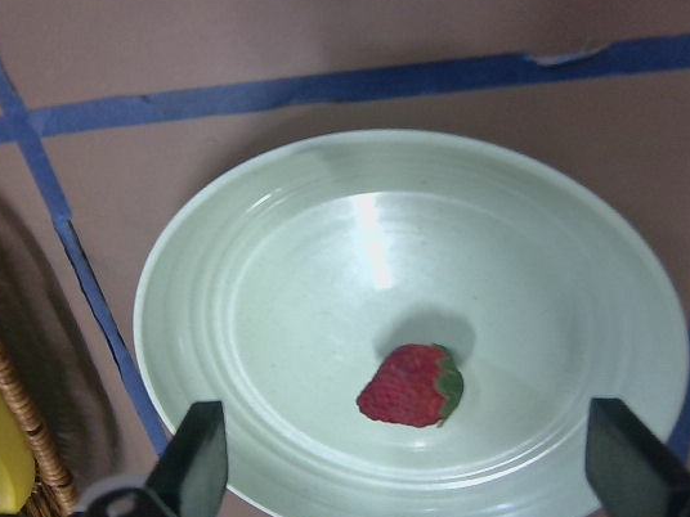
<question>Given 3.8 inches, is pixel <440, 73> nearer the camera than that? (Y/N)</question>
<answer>N</answer>
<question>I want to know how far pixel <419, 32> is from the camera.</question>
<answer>6.9 inches</answer>
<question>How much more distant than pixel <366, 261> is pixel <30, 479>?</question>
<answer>2.8 inches</answer>
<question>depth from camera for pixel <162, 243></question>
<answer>7.8 inches</answer>
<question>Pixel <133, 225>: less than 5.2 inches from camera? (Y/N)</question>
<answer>N</answer>
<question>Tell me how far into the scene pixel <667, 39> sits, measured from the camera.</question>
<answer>6.5 inches</answer>
